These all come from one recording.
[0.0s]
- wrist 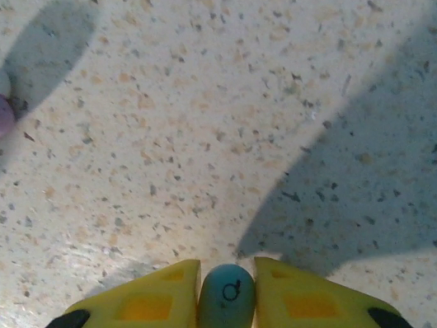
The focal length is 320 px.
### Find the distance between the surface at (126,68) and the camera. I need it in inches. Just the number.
3.8

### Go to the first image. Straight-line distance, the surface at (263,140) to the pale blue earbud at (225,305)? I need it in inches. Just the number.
1.8

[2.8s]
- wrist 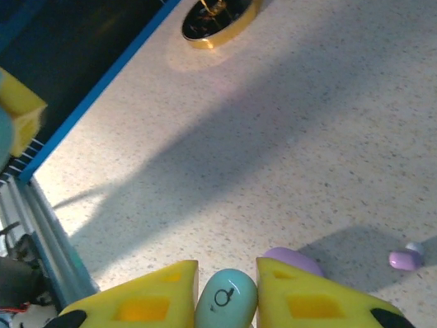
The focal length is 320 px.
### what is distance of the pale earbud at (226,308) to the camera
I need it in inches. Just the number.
3.2

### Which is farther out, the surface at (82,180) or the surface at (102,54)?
surface at (102,54)

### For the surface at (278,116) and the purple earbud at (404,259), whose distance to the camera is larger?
surface at (278,116)

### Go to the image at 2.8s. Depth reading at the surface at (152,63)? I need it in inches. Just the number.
24.6

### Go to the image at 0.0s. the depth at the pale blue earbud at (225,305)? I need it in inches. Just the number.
3.2

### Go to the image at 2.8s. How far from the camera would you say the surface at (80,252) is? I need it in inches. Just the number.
18.1

